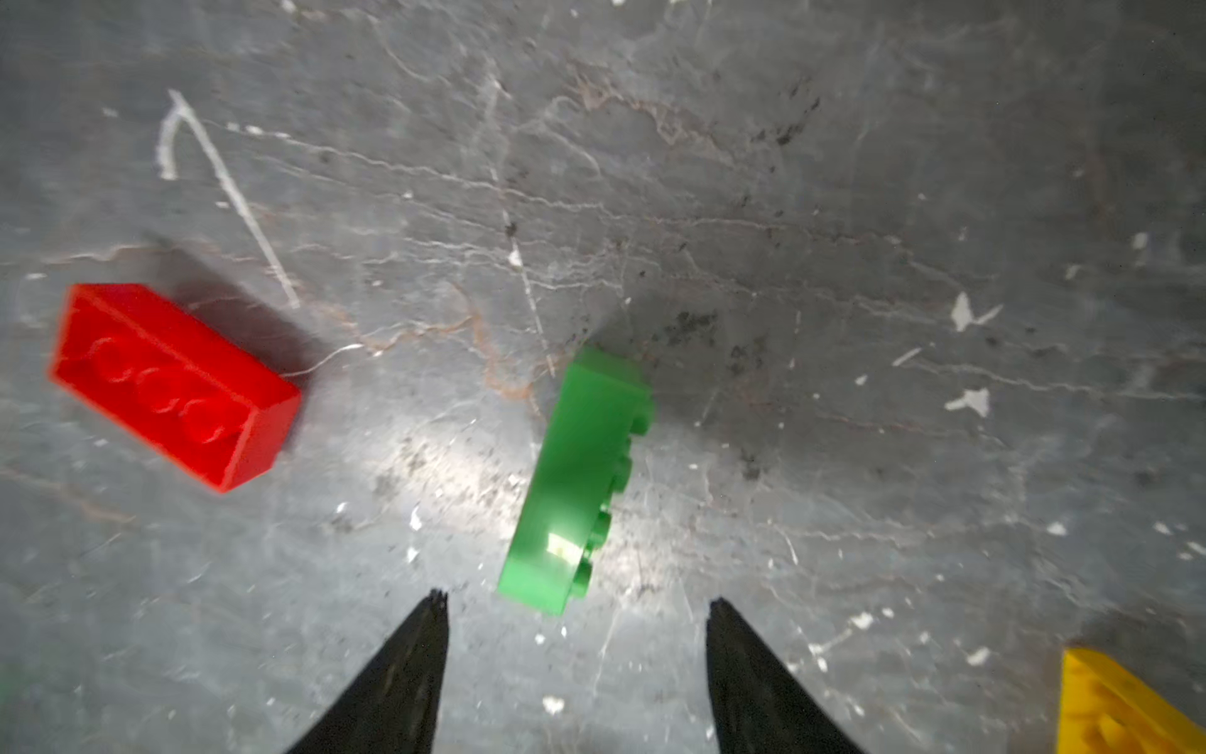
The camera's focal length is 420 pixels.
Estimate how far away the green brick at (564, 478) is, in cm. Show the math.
True size ≈ 2.1 cm
Opposite edges: (534, 469), (613, 494)
Apparent size = √((613 - 534)² + (494 - 469)²) = 83 px
Depth = focal length · true size / apparent size = 420 · 2.1 / 83 = 10.6 cm
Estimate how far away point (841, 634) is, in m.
0.140
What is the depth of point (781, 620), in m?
0.142
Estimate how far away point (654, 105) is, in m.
0.116
